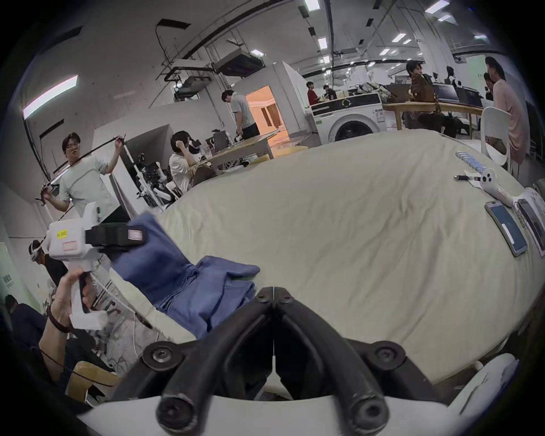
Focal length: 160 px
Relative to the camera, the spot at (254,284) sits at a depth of 26.3 centimetres.
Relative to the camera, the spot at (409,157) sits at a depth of 40.5 centimetres.
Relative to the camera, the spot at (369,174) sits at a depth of 41.4 centimetres.
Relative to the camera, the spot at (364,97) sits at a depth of 87.9 centimetres.
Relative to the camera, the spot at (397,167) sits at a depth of 38.8 centimetres.
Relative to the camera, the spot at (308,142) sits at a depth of 411.8 centimetres.
